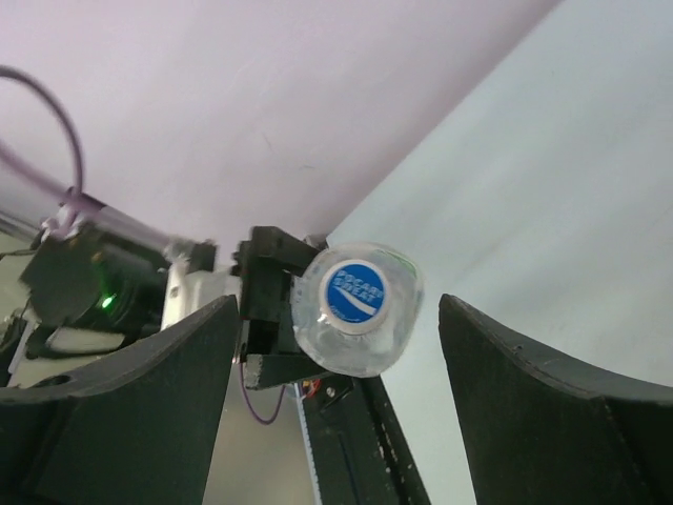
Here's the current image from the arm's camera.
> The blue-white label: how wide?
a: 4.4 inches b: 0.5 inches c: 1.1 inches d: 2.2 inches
c
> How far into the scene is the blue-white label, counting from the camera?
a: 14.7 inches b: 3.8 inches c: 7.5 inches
c
